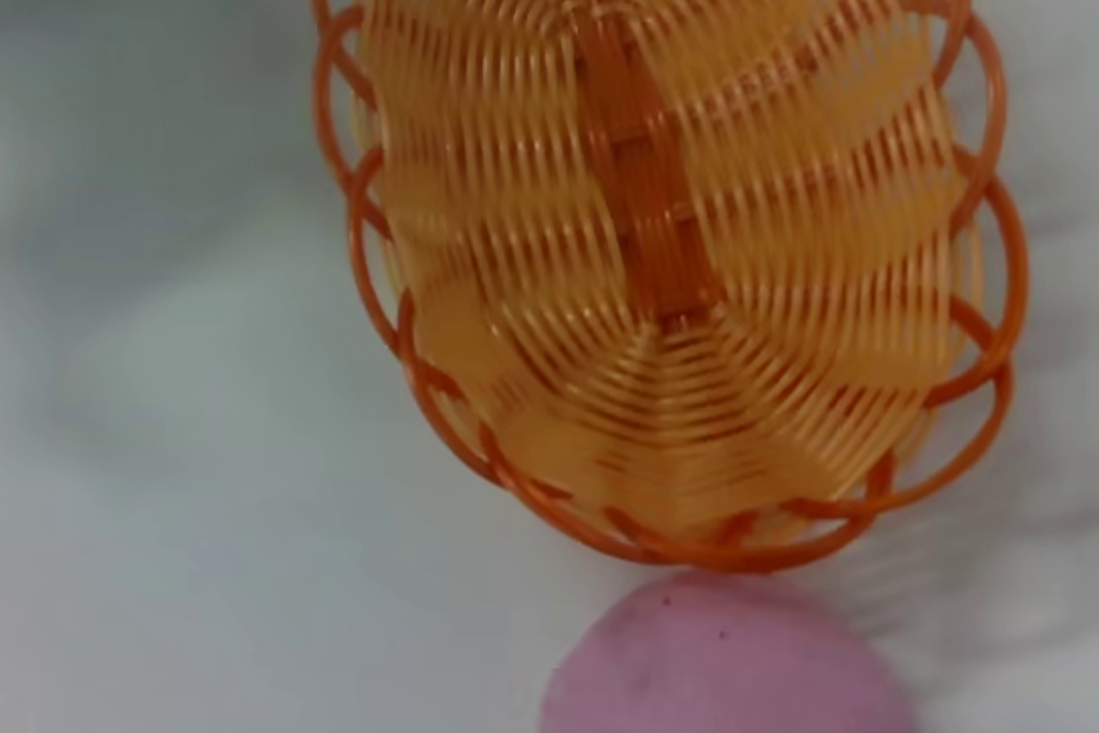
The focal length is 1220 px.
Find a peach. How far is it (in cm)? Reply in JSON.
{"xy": [726, 661], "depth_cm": 18.8}
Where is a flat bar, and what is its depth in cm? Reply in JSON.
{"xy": [645, 168], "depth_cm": 25.9}
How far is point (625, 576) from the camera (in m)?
0.238
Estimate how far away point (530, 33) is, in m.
0.271
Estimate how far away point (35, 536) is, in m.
0.252
